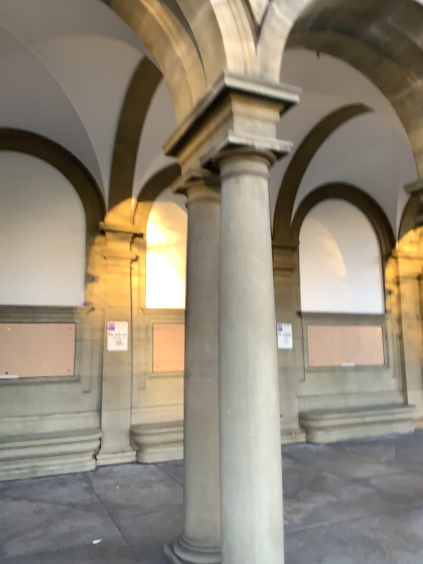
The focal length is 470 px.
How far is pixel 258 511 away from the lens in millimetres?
2910

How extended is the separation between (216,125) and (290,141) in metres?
0.56

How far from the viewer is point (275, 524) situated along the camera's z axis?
300cm

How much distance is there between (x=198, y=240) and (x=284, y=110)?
1190mm

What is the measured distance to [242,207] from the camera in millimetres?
3213

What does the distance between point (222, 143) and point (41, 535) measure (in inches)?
144

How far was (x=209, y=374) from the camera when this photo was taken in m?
3.58

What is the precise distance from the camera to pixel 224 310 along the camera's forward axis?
10.4 ft

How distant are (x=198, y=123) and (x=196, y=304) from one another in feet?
4.71

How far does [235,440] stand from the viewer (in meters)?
3.01

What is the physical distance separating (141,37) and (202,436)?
11.4 feet

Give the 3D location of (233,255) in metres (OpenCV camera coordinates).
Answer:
(0.16, -0.14, 3.16)

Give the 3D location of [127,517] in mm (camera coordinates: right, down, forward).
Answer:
(-785, 2294, 4418)

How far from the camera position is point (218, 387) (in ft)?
11.0

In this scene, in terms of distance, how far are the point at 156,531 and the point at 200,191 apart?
3.02 meters

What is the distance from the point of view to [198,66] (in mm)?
3777

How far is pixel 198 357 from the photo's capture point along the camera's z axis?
3658mm

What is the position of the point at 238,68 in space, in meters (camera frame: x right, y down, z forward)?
(0.20, -1.49, 3.35)
